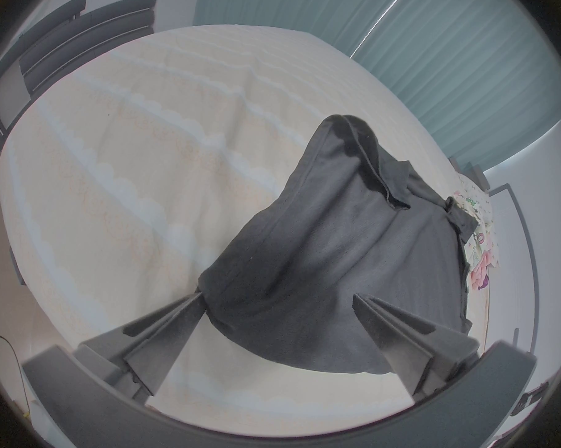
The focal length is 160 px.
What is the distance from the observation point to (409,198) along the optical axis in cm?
21.9

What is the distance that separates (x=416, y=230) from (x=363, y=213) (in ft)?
0.42

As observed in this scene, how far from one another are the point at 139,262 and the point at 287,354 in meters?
0.11

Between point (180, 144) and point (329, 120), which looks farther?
point (329, 120)

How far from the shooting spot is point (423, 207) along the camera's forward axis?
0.769 feet

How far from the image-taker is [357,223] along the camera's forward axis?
0.14 metres

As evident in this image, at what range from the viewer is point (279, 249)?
10.8cm

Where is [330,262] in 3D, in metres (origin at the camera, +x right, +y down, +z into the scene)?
(0.038, 0.029, 0.117)

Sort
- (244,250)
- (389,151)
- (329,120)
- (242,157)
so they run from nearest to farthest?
(244,250) → (242,157) → (329,120) → (389,151)

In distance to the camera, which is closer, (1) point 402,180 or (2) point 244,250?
(2) point 244,250

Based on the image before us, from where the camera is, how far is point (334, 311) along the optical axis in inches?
4.18

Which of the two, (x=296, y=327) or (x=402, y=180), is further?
(x=402, y=180)

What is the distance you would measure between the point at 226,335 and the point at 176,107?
0.19 metres

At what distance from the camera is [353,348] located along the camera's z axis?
0.10 m

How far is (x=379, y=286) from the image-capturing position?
0.427ft

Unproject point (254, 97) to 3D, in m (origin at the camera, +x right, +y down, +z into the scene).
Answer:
(-0.030, -0.151, 0.158)

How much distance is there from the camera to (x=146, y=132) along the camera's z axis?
97mm

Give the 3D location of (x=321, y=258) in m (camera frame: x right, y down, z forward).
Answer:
(0.030, 0.026, 0.116)

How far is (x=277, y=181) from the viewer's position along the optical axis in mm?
132

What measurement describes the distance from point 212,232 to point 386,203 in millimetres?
186

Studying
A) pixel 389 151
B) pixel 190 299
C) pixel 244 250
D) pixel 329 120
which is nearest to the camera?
pixel 190 299

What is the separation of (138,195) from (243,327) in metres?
0.11

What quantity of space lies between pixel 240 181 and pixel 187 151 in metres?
0.05
